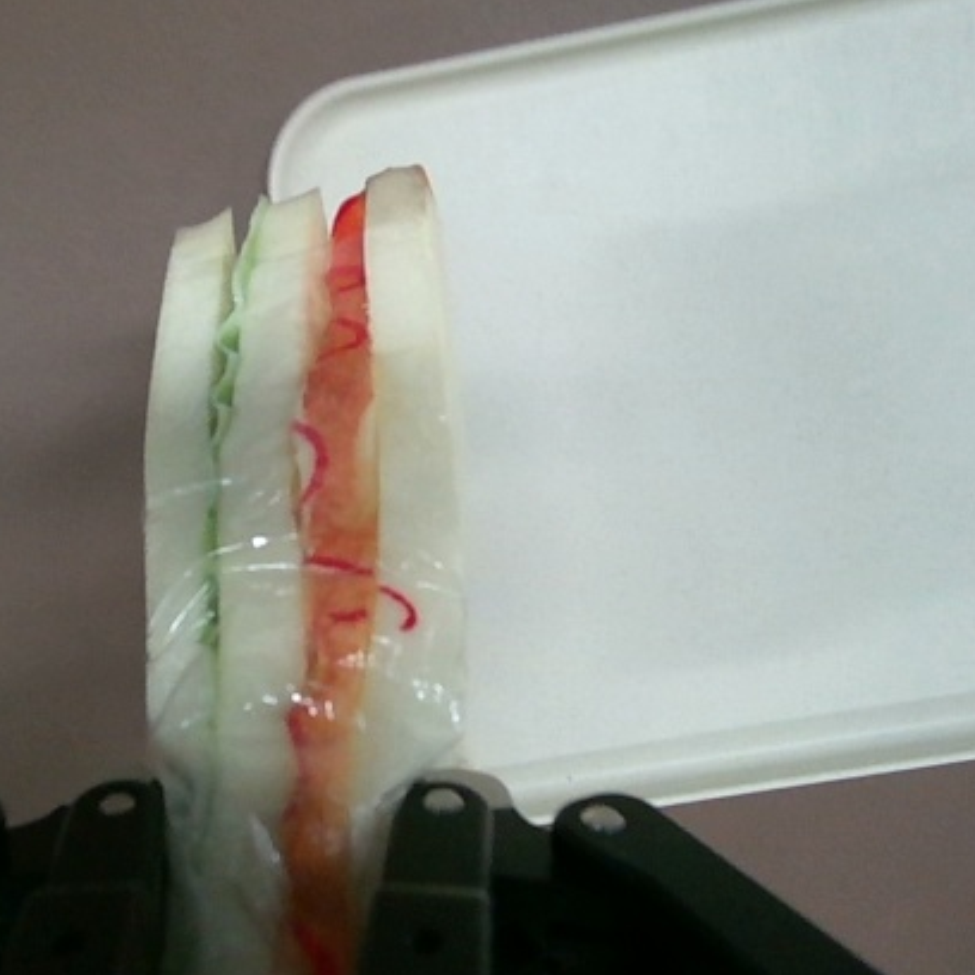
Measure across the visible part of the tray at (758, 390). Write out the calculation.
True size ~ 27.5 cm
Edges: (695, 10), (853, 776)
Size in pixels = sqrt((853 - 695)**2 + (776 - 10)**2) = 782 px
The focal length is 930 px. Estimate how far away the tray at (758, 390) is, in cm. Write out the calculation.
Depth = focal length * true size / size in pixels = 930 * 27.5 / 782 = 32.7 cm
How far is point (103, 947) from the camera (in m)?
0.09
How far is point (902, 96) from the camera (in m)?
0.30
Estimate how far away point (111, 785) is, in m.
0.12
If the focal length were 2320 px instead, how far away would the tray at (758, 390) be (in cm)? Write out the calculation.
Depth = focal length * true size / size in pixels = 2320 * 27.5 / 782 = 81.6 cm
